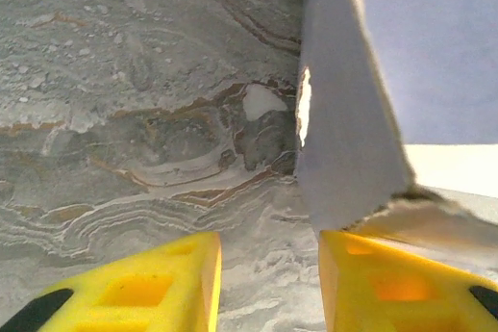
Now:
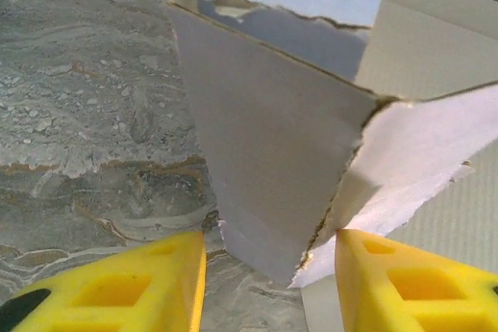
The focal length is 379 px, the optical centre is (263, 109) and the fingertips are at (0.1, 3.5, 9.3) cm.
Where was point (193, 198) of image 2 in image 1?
[206, 140]
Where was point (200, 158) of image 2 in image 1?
[206, 100]
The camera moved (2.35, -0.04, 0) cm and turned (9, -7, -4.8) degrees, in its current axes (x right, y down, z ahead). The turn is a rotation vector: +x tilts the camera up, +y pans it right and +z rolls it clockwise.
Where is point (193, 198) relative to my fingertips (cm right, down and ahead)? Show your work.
Same point in image 1: (206, 140)
Lens distortion: small
Without the rotation = (206, 140) rotated by (-9, 7, 4.8) degrees = (247, 197)
Shift in x = 247 - 193 = 54 px
Pixels from centre = 247 - 263 = -16 px
Depth = (focal length * move right - pixels from centre * move ahead) / shift = (379 * 2.35 - (-16) * 0) / 54 = (890.65 - 0) / 54 = 890.65 / 54 = 16.5 cm
Right of the camera = (x - centre x) * depth / focal length = (193 - 263) * 16.5 / 379 = -3.0 cm
Down from the camera = (y - centre y) * depth / focal length = (198 - 109) * 16.5 / 379 = 3.9 cm
Offset = (right, down, depth) - fingertips = (-3.0, 3.9, 16.5) - (0.1, 3.5, 9.3) = (-3.1, 0.4, 7.2) cm
Is that point where the fingertips would close? no
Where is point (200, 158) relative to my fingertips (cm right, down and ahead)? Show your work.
Same point in image 1: (206, 100)
Lens distortion: small
Without the rotation = (206, 100) rotated by (-9, 7, 4.8) degrees = (251, 157)
Shift in x = 251 - 200 = 51 px
Pixels from centre = 251 - 263 = -12 px
Depth = (focal length * move right - pixels from centre * move ahead) / shift = (379 * 2.35 - (-12) * 0) / 51 = (890.65 - 0) / 51 = 890.65 / 51 = 17.5 cm
Right of the camera = (x - centre x) * depth / focal length = (200 - 263) * 17.5 / 379 = -2.9 cm
Down from the camera = (y - centre y) * depth / focal length = (158 - 109) * 17.5 / 379 = 2.3 cm
Offset = (right, down, depth) - fingertips = (-2.9, 2.3, 17.5) - (0.1, 3.5, 9.3) = (-3.0, -1.2, 8.2) cm
Is that point where the fingertips would close? no
